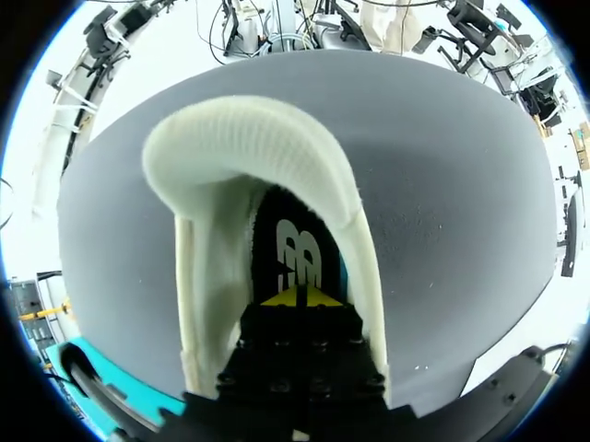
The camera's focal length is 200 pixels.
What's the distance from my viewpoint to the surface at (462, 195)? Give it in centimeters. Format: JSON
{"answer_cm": 13.8}
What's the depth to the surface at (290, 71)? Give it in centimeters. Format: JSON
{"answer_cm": 15.0}
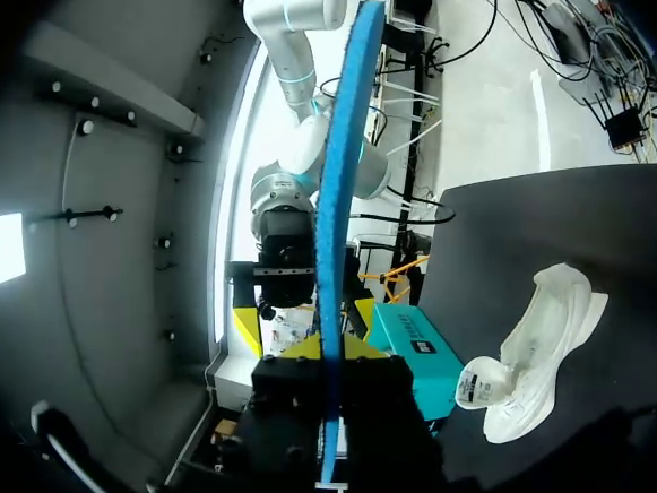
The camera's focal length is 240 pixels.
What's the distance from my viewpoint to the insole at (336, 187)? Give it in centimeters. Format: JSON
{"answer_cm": 6.7}
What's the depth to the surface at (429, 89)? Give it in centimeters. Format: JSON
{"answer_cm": 258.2}
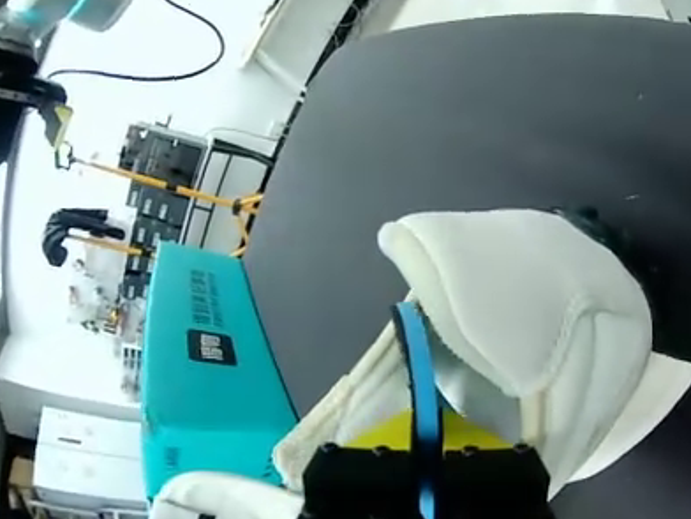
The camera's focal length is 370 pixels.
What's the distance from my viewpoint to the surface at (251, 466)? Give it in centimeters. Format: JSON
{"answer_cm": 32.9}
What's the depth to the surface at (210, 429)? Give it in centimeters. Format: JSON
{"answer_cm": 29.2}
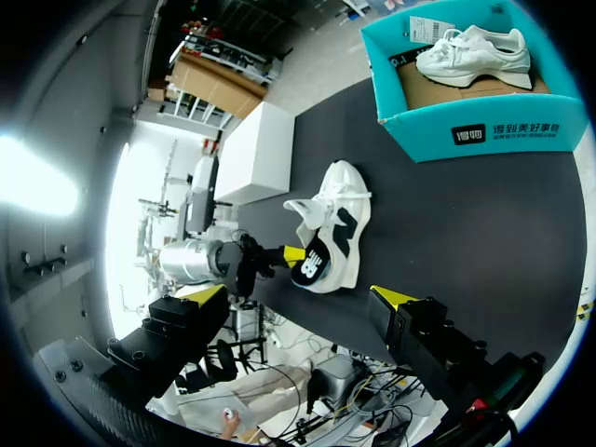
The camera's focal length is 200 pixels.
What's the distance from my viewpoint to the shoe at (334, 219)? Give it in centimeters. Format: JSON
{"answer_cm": 37.1}
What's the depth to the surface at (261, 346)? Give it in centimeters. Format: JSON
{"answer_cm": 185.8}
